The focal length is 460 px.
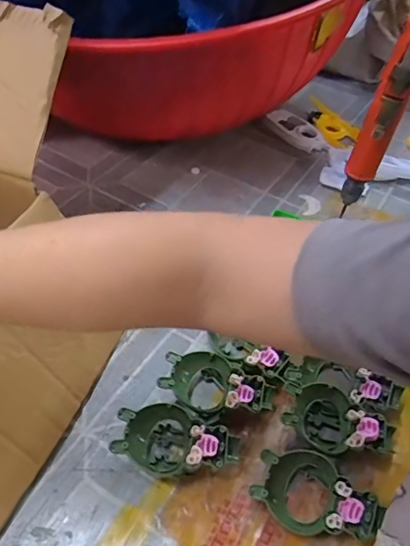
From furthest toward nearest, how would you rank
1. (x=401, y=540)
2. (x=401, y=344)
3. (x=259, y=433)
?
(x=259, y=433), (x=401, y=540), (x=401, y=344)

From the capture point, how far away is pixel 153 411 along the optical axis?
1.283 ft

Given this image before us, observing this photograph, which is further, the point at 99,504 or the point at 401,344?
the point at 99,504

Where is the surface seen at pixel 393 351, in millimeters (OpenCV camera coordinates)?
(84, 35, 205)

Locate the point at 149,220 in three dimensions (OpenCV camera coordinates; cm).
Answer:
(-2.9, -2.7, 24.3)

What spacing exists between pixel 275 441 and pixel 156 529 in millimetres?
124

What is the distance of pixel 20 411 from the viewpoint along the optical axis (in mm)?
362

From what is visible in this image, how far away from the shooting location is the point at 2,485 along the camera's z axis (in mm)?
340

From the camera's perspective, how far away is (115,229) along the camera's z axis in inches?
9.50

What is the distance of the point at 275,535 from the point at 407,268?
0.26 m

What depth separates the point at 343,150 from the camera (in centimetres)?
71.2

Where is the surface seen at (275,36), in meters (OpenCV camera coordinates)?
(0.072, -0.241, 0.480)

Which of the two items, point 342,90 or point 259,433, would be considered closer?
point 259,433

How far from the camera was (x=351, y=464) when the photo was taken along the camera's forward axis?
39.5cm

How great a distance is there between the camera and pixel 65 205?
0.62 metres

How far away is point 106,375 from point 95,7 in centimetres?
42.1

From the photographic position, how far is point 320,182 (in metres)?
0.68

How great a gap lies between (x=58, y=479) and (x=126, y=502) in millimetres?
61

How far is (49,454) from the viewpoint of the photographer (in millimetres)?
378

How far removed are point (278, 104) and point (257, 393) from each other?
1.692 ft

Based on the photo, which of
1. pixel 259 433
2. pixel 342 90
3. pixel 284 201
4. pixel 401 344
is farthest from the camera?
pixel 342 90

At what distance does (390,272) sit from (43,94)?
0.36 metres

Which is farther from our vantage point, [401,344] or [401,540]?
[401,540]
